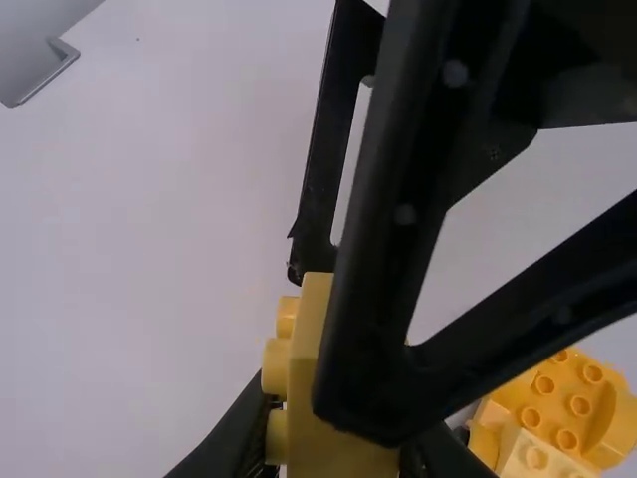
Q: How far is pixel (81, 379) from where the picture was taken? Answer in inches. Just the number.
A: 8.1
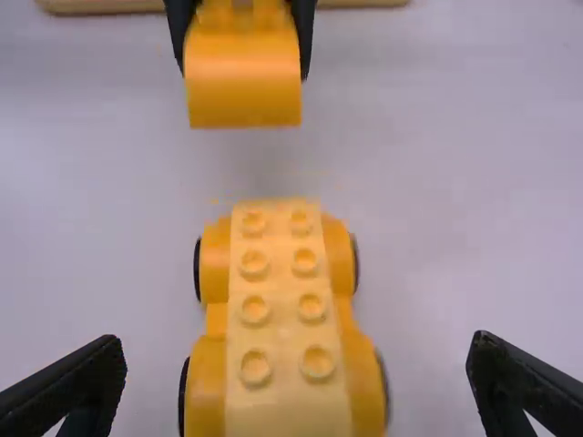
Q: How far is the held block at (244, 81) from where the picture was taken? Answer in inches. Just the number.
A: 3.9
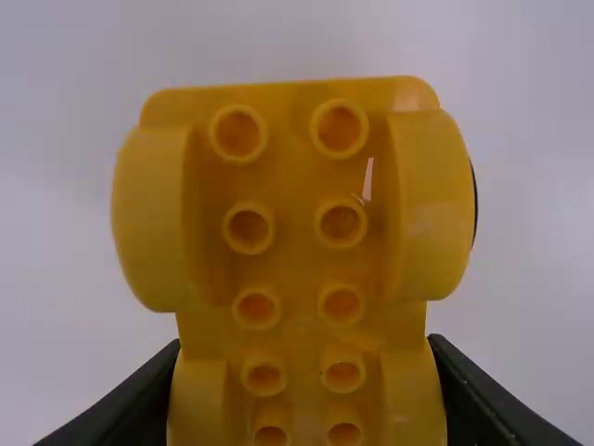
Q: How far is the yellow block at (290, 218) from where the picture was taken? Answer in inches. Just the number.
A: 2.7
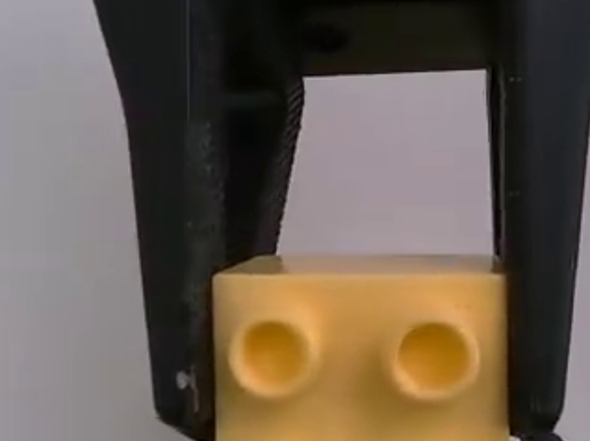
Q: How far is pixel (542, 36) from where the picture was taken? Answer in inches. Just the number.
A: 2.8
